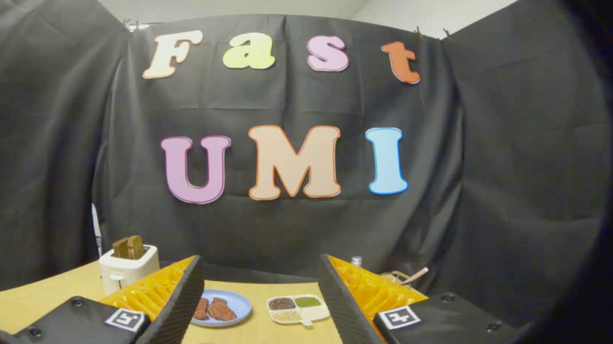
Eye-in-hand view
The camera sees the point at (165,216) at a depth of 79.7 centimetres.
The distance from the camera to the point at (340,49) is 93.1 centimetres.
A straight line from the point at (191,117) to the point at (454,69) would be 123.7 centimetres long.
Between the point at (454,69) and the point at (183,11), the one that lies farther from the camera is the point at (183,11).
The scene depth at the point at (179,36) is 86.3 centimetres.
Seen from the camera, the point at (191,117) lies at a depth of 83.9 centimetres.
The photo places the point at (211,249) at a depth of 81.2 centimetres.
